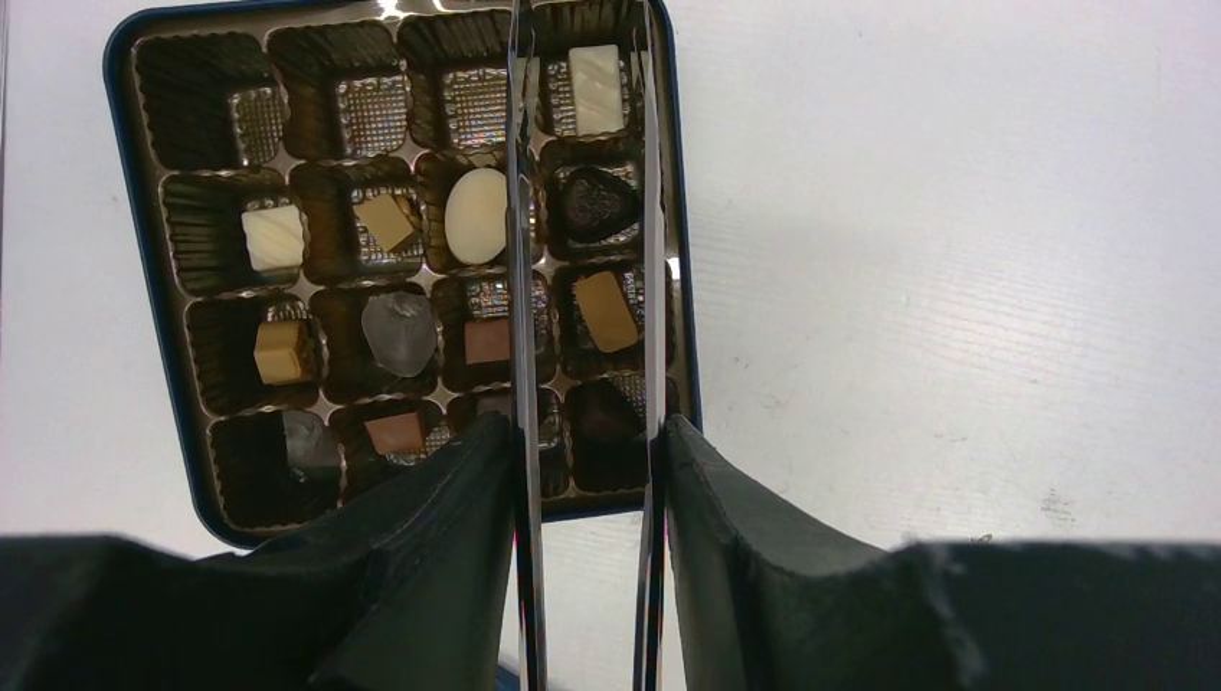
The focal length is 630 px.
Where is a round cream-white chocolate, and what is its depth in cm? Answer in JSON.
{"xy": [477, 205], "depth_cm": 24.0}
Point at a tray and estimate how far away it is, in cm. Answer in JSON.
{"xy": [316, 107], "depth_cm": 23.2}
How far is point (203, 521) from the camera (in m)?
0.219
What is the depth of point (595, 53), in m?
0.235
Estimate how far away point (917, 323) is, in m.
0.278
